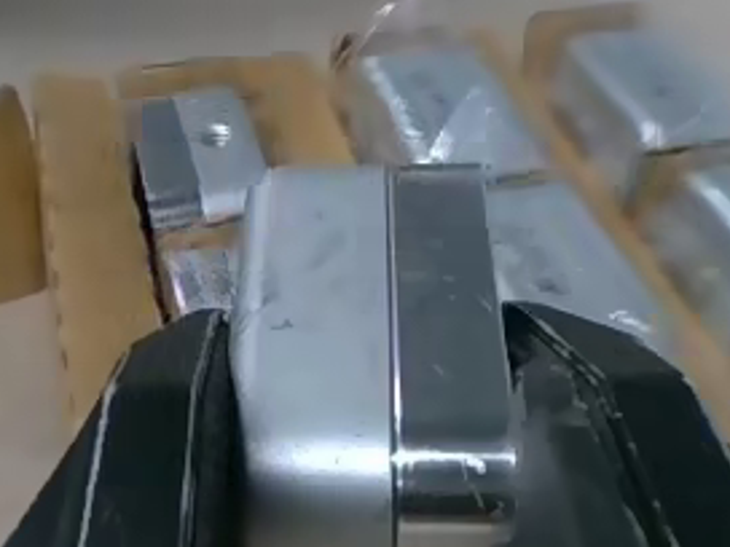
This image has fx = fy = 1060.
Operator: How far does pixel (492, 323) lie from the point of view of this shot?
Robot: 8.7cm
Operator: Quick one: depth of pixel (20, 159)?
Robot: 19.8cm
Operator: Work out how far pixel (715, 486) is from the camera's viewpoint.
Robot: 6.9cm
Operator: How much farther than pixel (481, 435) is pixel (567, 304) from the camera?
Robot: 8.5cm
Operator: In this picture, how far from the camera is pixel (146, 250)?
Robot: 18.0cm
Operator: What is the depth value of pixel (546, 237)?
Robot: 17.7cm
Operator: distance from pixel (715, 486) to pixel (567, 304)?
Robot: 9.5cm
